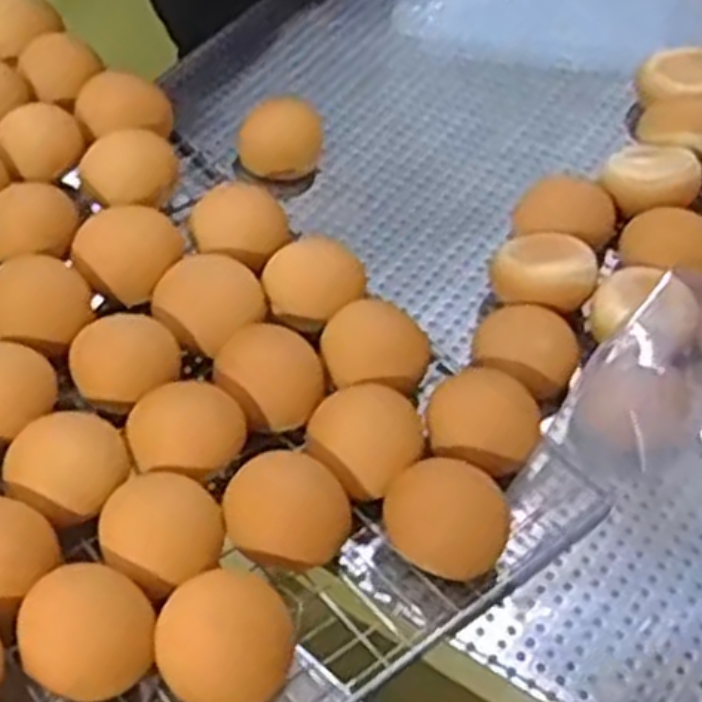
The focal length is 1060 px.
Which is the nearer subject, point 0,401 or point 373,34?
point 0,401

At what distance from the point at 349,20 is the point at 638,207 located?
0.402 meters

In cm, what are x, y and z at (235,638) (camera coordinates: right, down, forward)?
(-6.6, 16.4, 58.9)

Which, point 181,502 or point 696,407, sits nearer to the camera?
point 181,502

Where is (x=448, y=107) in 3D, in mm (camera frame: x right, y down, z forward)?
(91, -231, 1048)

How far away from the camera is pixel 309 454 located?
0.696 meters

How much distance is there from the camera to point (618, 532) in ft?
2.386

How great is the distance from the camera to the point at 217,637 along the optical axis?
23.17 inches

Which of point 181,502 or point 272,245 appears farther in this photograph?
point 272,245

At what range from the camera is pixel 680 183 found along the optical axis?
0.907 meters

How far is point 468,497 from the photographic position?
685 mm

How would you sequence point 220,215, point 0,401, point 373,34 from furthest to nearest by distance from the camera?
point 373,34 → point 220,215 → point 0,401

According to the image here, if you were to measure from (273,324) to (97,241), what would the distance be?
15.1 cm

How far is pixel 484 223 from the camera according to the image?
94.6 centimetres

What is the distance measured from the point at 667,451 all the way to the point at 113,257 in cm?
42.6

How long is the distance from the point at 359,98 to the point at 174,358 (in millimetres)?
424

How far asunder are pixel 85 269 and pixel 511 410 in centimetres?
33.4

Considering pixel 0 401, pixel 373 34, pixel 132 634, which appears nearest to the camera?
pixel 132 634

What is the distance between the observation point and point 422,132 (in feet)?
3.376

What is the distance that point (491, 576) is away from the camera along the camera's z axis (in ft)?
2.285

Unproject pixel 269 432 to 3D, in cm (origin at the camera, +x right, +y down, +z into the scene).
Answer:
(-5.8, 5.8, 74.0)

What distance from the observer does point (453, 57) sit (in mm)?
1101

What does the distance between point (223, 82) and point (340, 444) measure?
1.684 ft
